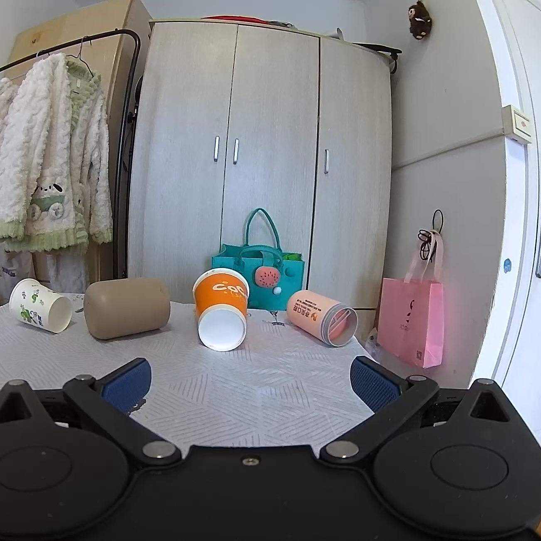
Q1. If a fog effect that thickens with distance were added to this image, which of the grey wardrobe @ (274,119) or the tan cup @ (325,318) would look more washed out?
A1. The grey wardrobe

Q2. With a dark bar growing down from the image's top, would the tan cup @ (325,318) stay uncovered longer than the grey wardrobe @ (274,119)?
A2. Yes

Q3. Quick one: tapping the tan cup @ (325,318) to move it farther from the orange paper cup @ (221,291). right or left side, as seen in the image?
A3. Left

